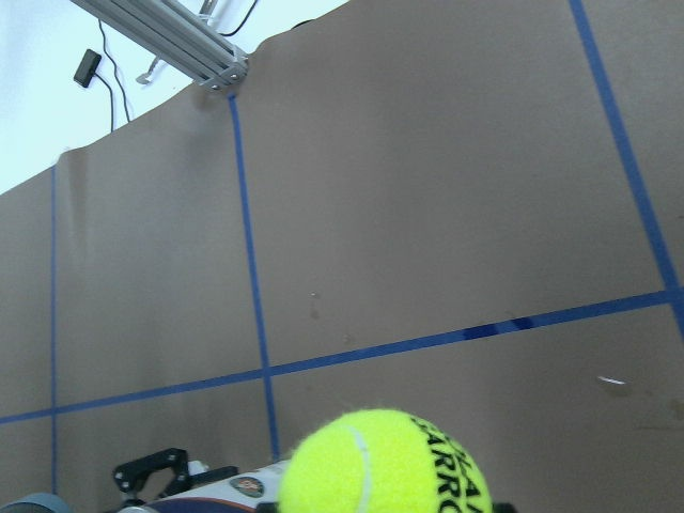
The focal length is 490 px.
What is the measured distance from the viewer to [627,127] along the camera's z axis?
408 mm

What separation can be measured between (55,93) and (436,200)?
962mm

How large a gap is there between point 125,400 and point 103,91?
24.98 inches

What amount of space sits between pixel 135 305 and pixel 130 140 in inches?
9.79

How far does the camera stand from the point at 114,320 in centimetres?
68.5

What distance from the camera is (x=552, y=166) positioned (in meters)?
0.432

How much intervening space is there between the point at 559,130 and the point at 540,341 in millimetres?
185

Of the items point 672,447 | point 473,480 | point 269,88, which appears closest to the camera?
point 473,480

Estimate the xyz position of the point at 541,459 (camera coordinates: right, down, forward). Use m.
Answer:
(0.161, 0.165, 0.399)

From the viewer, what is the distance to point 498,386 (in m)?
0.424

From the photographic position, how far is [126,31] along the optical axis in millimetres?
548

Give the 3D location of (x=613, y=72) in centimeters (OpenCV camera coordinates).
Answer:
(23.2, -15.6, 42.0)

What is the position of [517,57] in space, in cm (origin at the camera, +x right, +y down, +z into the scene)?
(16.5, -18.6, 46.4)

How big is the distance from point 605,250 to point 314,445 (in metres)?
0.345

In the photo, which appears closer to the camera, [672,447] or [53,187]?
[672,447]

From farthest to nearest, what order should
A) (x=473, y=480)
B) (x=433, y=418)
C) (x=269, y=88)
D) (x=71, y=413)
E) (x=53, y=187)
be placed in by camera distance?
(x=53, y=187)
(x=71, y=413)
(x=269, y=88)
(x=433, y=418)
(x=473, y=480)

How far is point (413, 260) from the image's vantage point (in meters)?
0.482

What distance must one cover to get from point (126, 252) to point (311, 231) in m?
0.309

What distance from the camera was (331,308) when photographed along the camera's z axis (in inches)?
20.40

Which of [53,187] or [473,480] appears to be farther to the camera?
[53,187]

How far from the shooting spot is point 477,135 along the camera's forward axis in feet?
1.545

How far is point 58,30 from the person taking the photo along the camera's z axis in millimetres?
1095

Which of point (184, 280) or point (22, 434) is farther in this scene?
point (22, 434)
